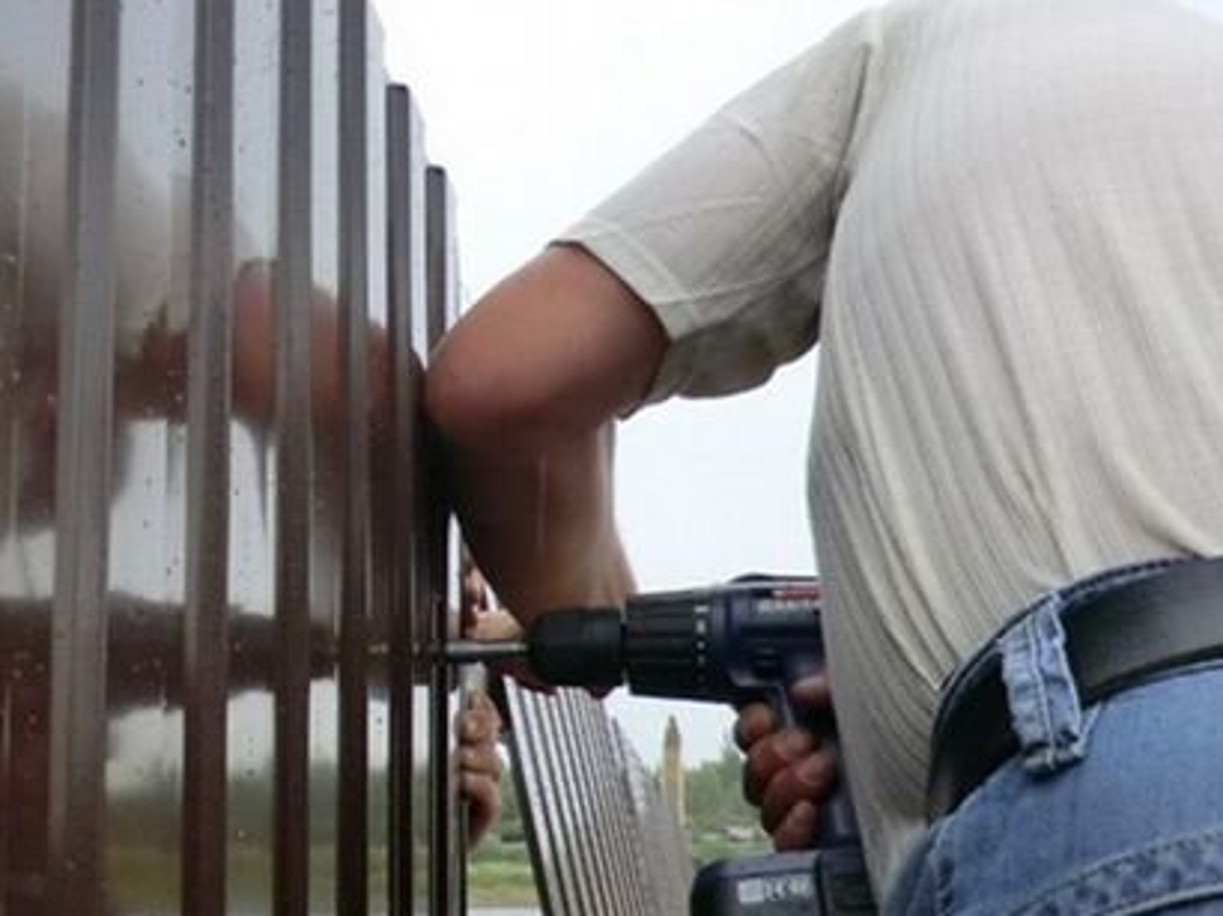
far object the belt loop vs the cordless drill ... cordless drill
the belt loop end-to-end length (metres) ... 0.06
